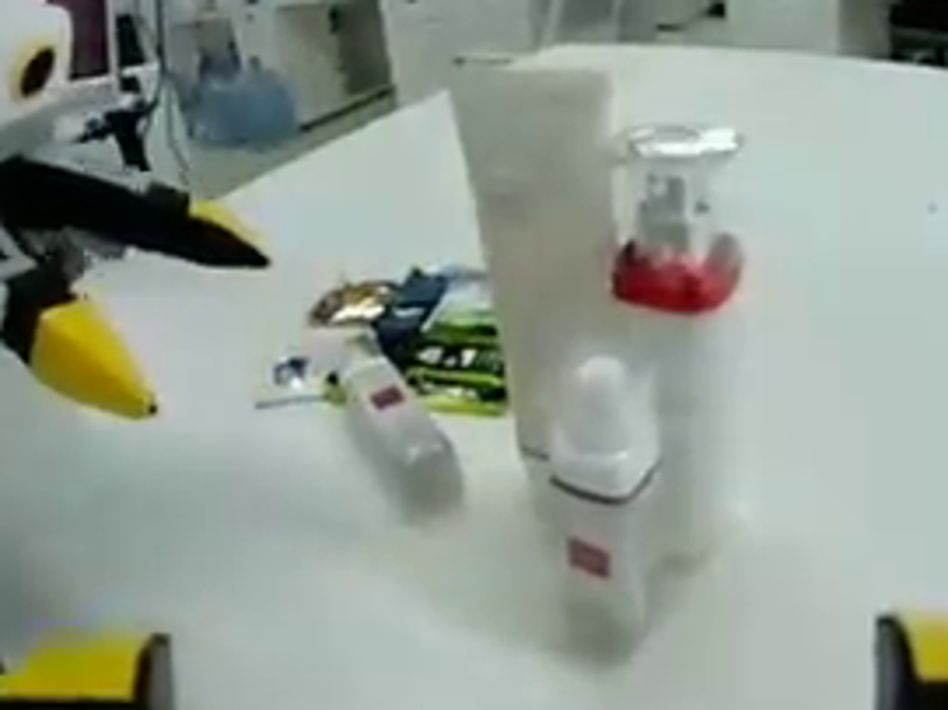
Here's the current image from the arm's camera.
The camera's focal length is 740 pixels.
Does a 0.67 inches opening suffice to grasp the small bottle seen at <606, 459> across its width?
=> No
